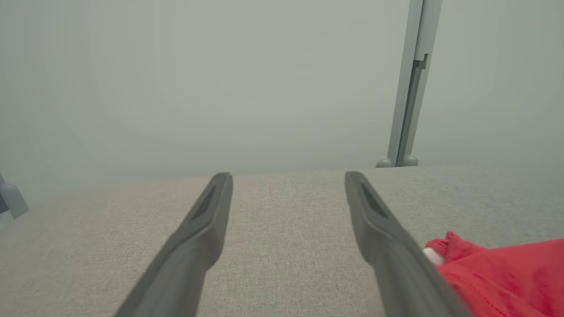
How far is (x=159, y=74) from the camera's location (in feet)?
2.044

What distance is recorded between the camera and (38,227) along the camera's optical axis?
1.134 ft

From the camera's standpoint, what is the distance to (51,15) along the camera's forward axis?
1.831 feet

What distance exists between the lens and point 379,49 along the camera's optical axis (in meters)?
0.630

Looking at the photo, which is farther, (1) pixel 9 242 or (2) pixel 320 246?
(1) pixel 9 242

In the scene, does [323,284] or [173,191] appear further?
[173,191]

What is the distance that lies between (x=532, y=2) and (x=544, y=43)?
0.361 feet

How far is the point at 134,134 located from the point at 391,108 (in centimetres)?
62.6

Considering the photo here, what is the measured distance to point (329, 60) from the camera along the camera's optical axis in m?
0.634

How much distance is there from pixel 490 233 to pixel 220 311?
0.275 metres

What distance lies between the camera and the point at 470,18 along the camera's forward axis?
60.9cm

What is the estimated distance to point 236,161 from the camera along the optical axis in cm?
72.6

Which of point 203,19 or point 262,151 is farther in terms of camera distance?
point 262,151

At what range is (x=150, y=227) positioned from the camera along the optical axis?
32.0 cm

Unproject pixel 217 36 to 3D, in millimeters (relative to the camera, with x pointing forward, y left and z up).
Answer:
(598, 136, 259)

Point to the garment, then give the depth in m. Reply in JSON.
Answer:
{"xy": [547, 286], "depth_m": 0.171}

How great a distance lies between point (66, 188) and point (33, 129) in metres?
0.162

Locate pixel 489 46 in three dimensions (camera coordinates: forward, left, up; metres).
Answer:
(0.637, -0.491, 0.267)
